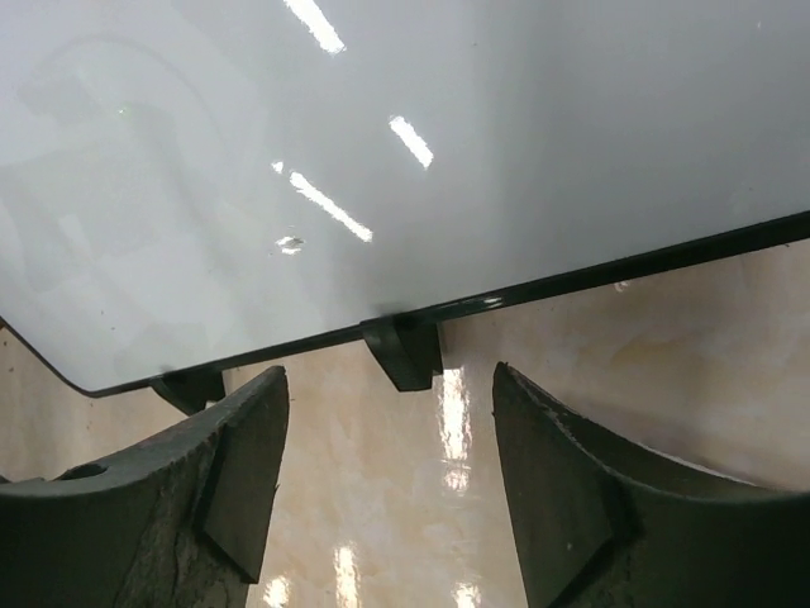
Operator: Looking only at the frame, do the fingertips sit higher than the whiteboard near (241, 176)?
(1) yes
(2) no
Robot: 2
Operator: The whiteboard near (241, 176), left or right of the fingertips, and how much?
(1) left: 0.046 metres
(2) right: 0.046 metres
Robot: 1
